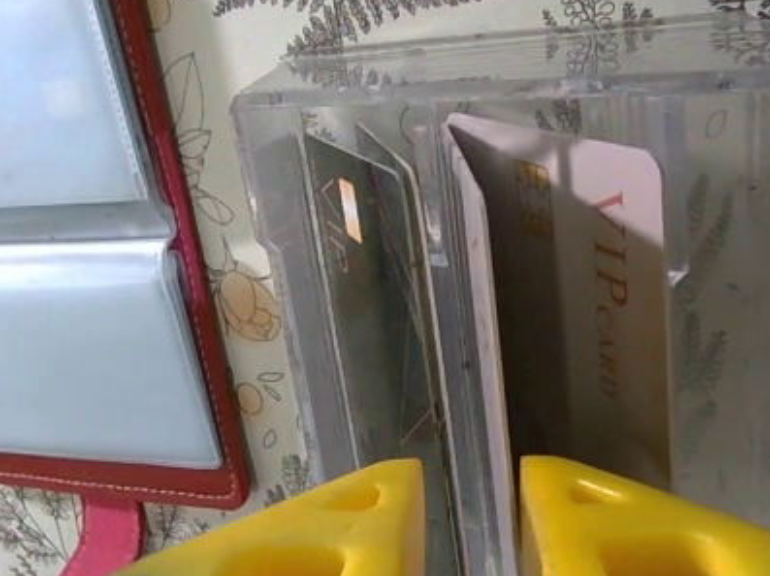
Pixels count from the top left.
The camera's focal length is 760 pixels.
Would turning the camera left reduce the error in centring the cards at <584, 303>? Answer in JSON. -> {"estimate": "no"}
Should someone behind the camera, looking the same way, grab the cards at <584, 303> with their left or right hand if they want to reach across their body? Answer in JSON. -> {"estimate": "left"}
